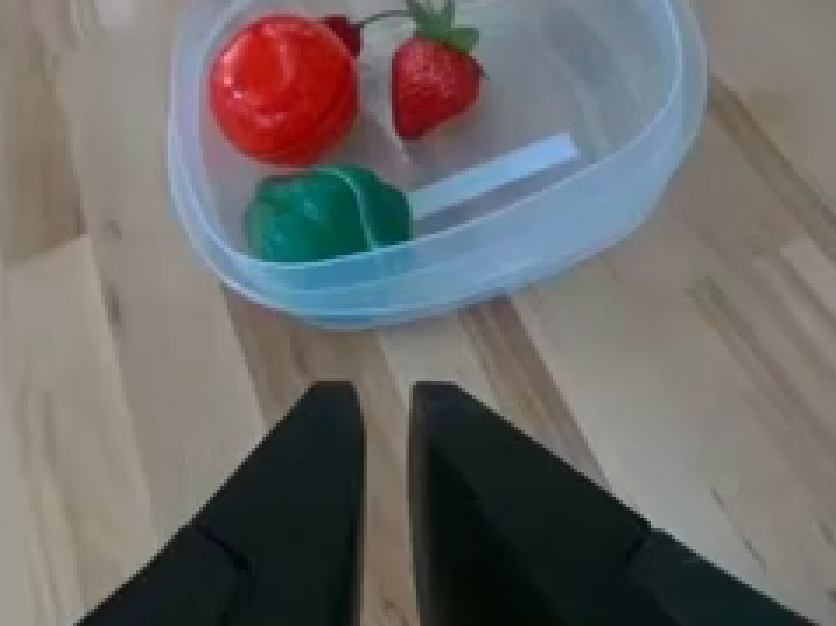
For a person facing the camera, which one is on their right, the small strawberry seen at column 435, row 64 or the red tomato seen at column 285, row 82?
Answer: the red tomato
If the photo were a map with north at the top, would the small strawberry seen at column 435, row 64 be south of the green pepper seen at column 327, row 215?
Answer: no
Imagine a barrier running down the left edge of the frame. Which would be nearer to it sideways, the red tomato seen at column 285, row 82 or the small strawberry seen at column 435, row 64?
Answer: the red tomato
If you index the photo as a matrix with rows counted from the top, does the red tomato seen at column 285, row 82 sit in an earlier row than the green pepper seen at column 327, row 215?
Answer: yes
